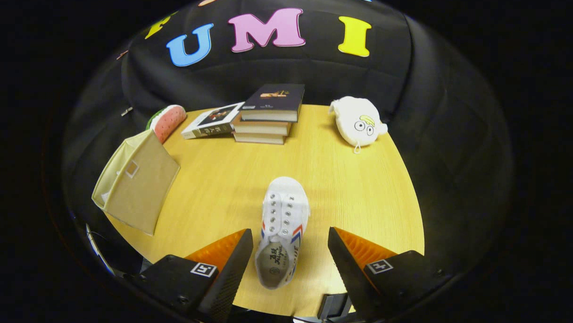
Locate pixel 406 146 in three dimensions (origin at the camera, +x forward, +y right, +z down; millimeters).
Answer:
(704, 700, -113)

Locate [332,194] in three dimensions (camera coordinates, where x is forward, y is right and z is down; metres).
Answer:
(0.328, 0.103, 0.083)

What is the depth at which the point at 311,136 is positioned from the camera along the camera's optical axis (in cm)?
48.4

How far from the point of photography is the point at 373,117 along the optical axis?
38.3 cm

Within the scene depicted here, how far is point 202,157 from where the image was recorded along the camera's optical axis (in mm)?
454

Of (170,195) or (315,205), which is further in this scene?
(170,195)

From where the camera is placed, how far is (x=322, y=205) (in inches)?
12.22

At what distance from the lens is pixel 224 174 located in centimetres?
39.5

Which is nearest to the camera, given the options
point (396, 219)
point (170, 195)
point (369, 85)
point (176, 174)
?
point (396, 219)

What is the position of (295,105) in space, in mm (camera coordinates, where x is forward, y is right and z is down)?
(400, 25, -176)

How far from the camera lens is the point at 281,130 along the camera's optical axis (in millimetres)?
428

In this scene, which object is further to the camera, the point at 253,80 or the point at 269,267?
the point at 253,80

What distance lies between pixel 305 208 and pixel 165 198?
1.338 ft

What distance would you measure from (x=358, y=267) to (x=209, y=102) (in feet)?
3.199

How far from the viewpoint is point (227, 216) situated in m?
0.305

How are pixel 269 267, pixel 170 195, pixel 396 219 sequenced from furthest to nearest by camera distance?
pixel 170 195 → pixel 396 219 → pixel 269 267

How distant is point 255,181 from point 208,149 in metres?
0.244

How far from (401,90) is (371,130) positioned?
23.77 inches

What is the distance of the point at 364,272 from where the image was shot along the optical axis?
59 mm

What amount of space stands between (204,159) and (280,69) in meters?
0.579

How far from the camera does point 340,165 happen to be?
1.271ft

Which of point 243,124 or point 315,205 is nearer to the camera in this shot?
point 315,205

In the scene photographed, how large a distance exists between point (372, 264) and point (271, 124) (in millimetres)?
411
